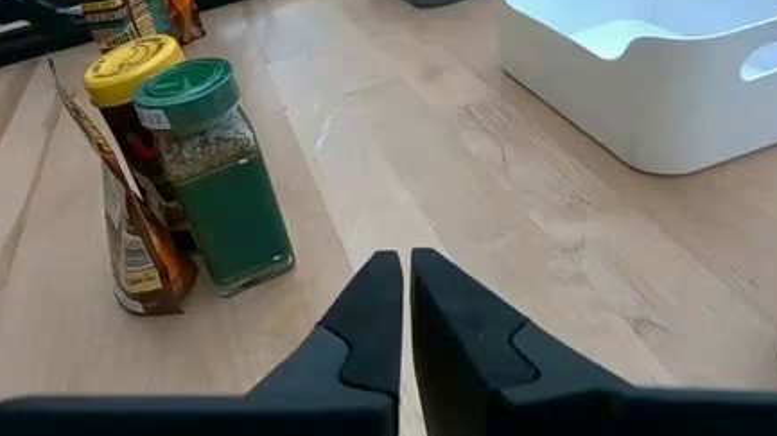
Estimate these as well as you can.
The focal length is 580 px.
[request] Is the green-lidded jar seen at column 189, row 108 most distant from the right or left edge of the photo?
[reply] right
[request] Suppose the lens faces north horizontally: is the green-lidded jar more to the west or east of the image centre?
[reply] west
